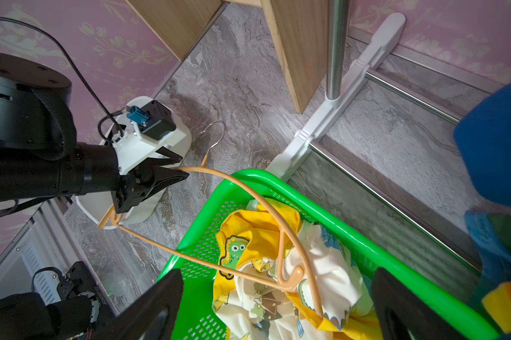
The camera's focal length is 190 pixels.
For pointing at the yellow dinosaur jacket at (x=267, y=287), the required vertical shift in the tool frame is down.
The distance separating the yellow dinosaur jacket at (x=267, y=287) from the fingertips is 192 millimetres.
